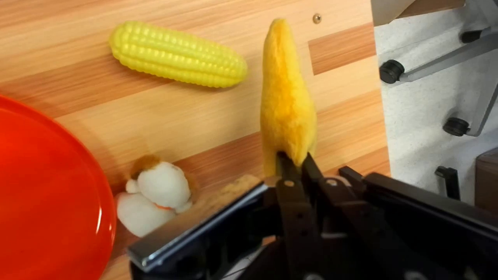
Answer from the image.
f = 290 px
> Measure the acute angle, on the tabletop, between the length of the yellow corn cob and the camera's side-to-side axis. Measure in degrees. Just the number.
14
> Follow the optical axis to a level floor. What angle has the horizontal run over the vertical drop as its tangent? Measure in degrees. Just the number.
22
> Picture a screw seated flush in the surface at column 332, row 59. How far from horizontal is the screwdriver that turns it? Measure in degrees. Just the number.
90
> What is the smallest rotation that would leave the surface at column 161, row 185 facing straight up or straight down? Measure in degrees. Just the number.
10
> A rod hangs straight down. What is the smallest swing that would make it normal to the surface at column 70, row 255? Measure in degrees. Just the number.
14
